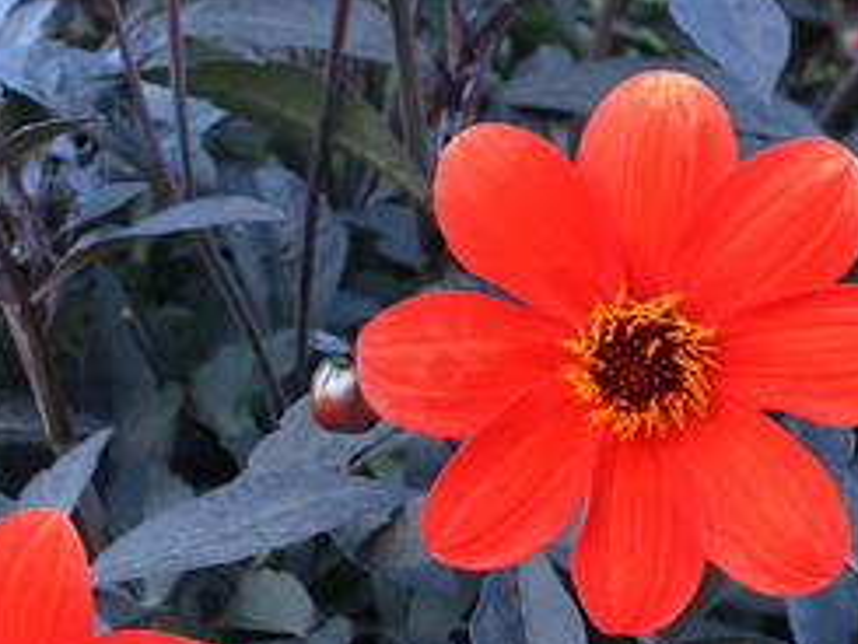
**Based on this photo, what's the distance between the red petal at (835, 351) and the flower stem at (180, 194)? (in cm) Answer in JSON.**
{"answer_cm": 13.9}

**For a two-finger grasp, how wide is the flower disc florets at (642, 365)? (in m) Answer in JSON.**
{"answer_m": 0.022}

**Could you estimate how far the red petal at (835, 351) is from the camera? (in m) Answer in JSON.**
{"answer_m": 0.382}

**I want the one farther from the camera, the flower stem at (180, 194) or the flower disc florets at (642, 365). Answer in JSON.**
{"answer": "flower stem"}

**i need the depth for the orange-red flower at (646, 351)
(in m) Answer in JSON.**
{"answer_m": 0.390}

